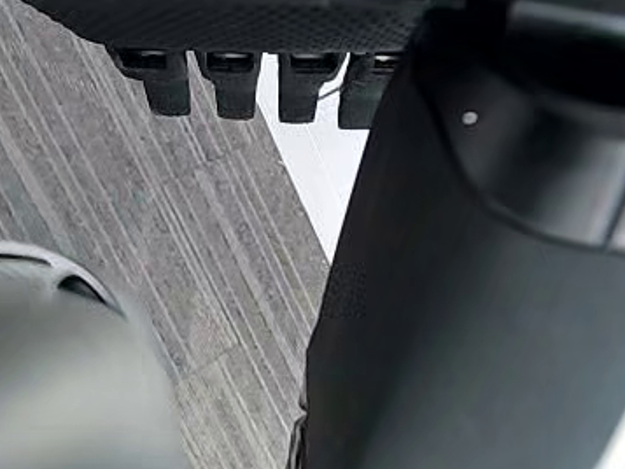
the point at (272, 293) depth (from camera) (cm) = 63.9
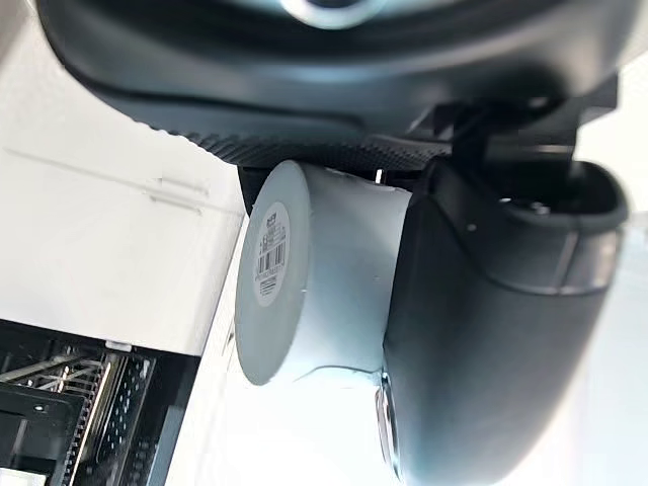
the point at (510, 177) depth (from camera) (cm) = 4.8
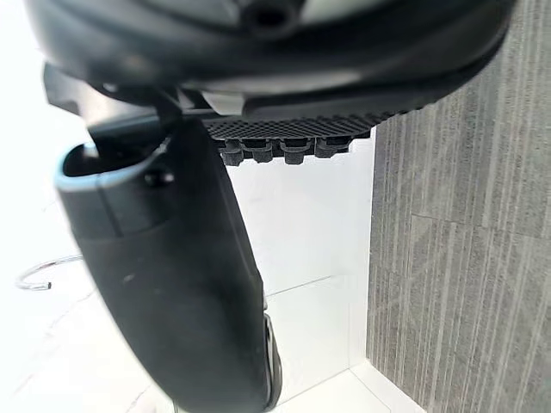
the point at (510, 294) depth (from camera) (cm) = 58.9
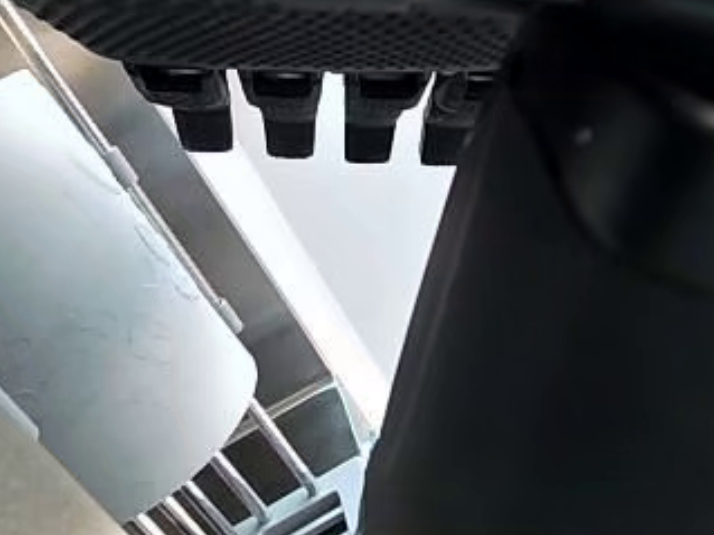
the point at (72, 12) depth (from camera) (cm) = 7.1
